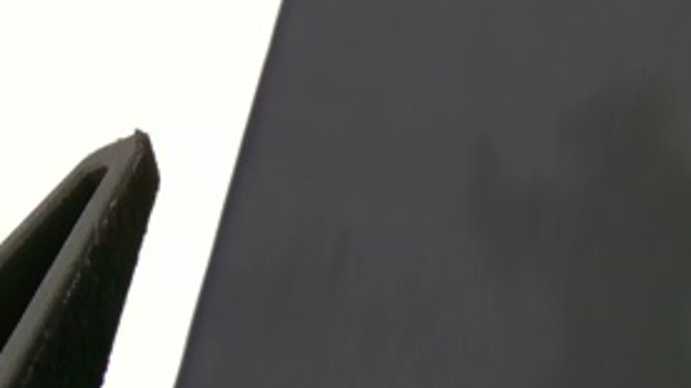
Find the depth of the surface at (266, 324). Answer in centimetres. 47.9
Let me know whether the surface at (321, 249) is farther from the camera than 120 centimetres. no
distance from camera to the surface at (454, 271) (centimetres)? 46.1
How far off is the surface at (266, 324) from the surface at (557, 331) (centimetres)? 16.6
